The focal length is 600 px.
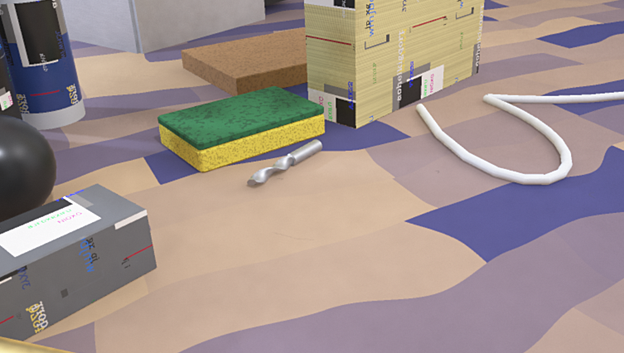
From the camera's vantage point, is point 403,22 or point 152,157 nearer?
point 152,157

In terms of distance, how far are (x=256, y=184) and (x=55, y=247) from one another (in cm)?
15.5

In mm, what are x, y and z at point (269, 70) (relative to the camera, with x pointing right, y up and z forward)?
(-41, 103, 574)

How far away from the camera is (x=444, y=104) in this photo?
52.9cm

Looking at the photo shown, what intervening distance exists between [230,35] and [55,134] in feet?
1.16

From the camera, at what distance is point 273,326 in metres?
0.28

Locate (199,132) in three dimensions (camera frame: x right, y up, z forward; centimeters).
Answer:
(-8.1, 3.2, 42.9)

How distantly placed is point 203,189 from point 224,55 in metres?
0.27

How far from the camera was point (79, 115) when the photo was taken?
0.53m

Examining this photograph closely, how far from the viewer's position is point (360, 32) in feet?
1.49

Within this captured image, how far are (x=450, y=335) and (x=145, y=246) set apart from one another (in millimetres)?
159

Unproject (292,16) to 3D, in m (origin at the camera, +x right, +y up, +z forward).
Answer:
(-0.030, 0.239, 0.890)

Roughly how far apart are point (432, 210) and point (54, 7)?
34.7 centimetres

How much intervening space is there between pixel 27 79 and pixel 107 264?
266 millimetres

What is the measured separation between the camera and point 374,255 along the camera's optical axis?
324 millimetres

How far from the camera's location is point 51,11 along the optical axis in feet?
1.59

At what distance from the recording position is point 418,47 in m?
0.52

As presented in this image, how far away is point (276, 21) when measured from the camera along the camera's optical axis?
86.3 centimetres

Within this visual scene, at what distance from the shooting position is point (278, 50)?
63.6 centimetres
